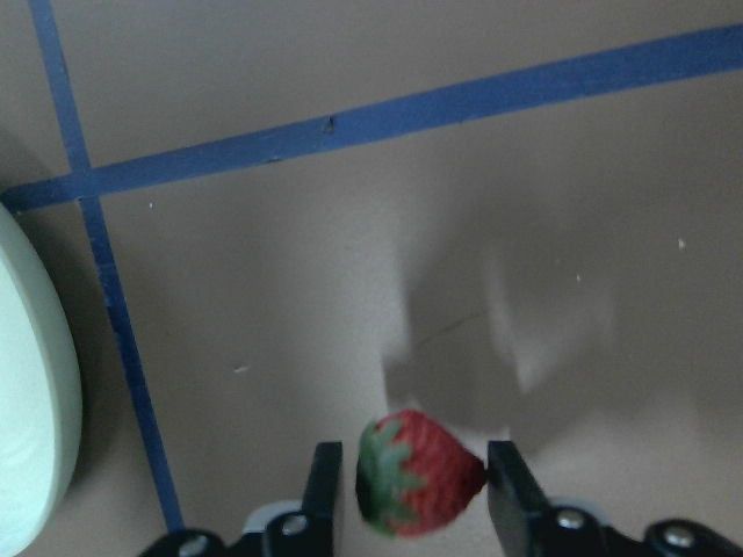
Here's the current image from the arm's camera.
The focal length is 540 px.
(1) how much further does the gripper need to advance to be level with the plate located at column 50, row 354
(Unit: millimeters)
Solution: About 22 millimetres.
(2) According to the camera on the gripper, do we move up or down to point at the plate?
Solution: Up.
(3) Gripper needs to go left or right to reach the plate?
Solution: Left.
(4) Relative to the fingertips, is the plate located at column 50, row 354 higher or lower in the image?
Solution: Higher.
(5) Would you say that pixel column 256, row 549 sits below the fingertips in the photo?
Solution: Yes.
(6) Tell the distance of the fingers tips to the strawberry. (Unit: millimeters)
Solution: About 25 millimetres.
